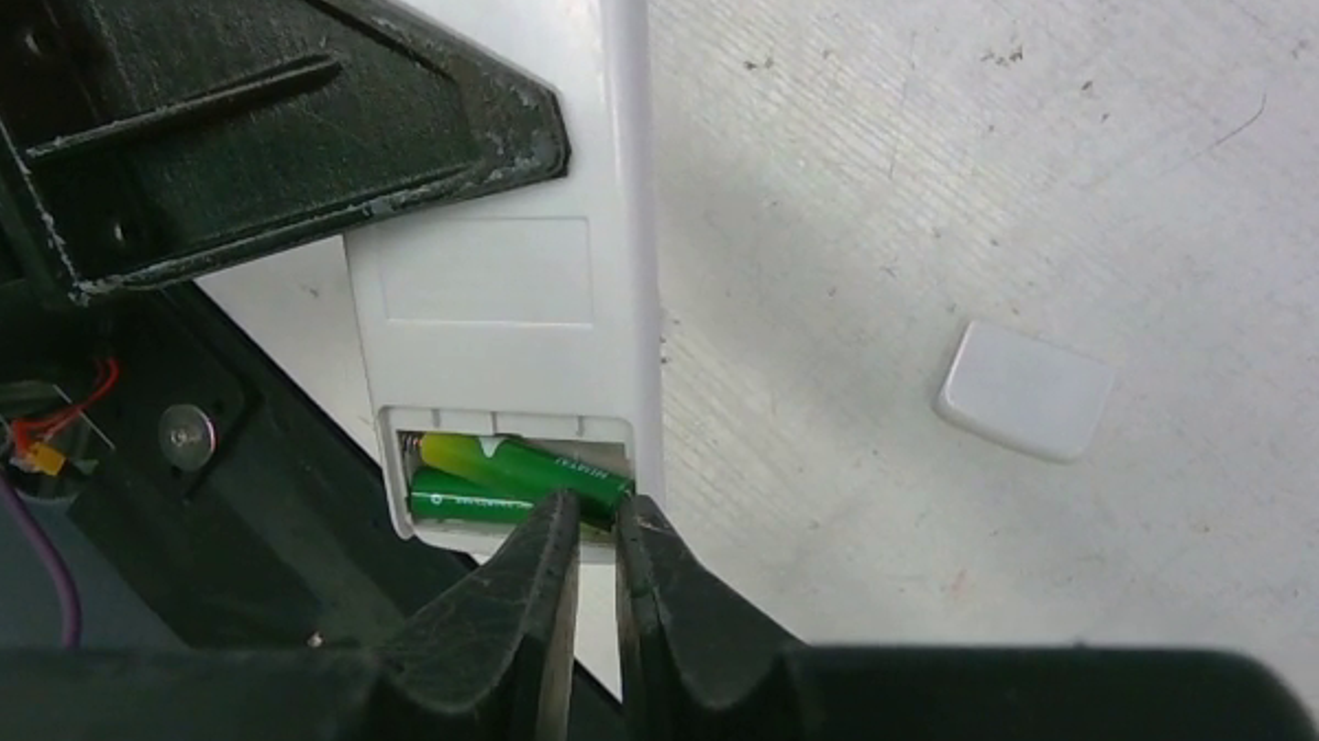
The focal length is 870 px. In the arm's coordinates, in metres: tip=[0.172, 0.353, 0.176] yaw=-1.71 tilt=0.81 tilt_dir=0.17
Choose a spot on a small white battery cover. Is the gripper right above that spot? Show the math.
Small white battery cover: pixel (1027, 390)
Where the gripper would land: (605, 502)
Offset right in the image ~ 0.094 m
Offset up in the image ~ 0.008 m
Image right, in the arm's axes = (cos(yaw), sin(yaw)) = (cos(-1.71), sin(-1.71)) = (-0.139, -0.990)
Image up, in the arm's axes = (-sin(yaw), cos(yaw)) = (0.990, -0.139)
Move = offset right * image right + offset up * image up = 0.094 * (-0.139, -0.990) + 0.008 * (0.990, -0.139) = (-0.005, -0.094) m
Target = tip + move = (0.172, 0.353) + (-0.005, -0.094) = (0.167, 0.259) m
Length of the move = sqrt((-0.005)**2 + (-0.094)**2) = 0.094 m
Lined up (within 0.02 m)? 0.094 >= 0.02, so no
